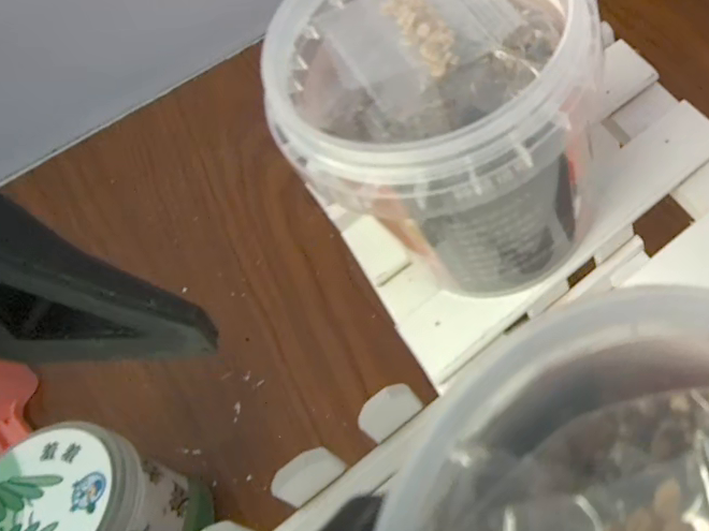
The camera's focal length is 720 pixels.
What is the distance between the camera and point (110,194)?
Around 701 mm
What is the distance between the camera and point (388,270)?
Around 213 mm
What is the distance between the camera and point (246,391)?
Around 559 mm
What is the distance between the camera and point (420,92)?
Around 147 mm
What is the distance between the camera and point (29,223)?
Around 235 mm
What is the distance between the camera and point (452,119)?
Around 141 mm
